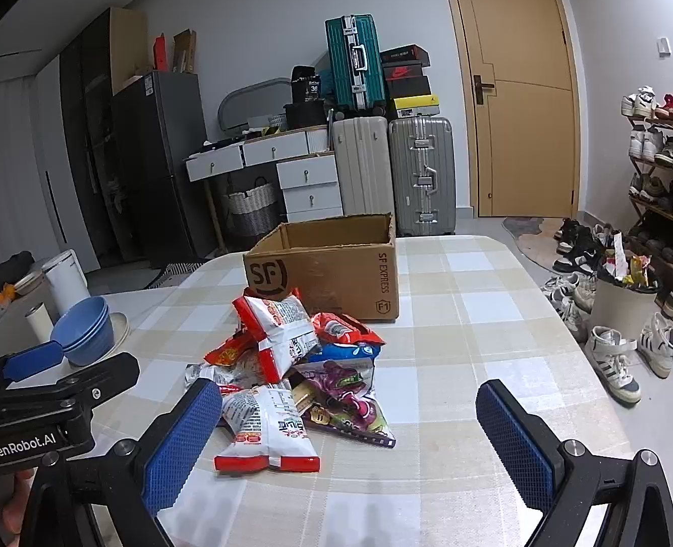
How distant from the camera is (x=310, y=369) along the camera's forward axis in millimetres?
324

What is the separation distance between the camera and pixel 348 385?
0.29 m

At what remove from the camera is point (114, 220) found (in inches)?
96.70

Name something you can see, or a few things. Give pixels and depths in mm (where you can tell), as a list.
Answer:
- box [330, 270]: 427 mm
- bin [625, 300]

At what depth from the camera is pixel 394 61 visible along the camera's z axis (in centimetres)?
167.5

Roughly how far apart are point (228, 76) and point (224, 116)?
377 millimetres

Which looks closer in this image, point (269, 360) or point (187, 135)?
point (269, 360)

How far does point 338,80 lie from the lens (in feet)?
5.51

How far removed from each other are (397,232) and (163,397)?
1835 millimetres

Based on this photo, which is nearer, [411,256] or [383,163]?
[411,256]

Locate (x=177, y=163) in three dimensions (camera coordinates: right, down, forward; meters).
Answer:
(-1.265, -0.892, 2.123)

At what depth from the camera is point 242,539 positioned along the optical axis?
18.7 cm

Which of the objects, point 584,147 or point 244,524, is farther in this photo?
point 584,147

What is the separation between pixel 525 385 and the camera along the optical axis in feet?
0.97

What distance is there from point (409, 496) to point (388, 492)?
0.065 feet

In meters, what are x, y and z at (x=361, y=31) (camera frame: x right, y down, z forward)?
(0.138, -1.512, 1.482)

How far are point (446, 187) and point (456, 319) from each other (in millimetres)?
1549

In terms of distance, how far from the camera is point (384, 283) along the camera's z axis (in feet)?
1.39
